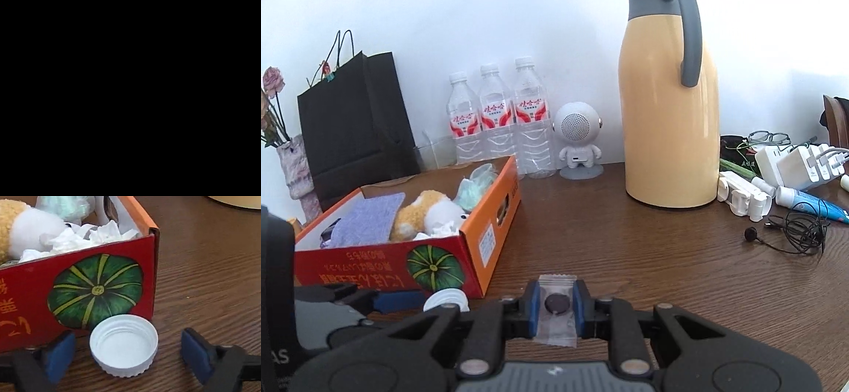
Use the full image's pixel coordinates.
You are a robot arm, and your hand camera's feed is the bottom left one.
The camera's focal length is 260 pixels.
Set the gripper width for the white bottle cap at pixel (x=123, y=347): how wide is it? 41 mm
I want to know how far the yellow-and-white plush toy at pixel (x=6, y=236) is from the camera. 214 mm
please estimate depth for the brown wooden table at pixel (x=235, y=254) 249 mm
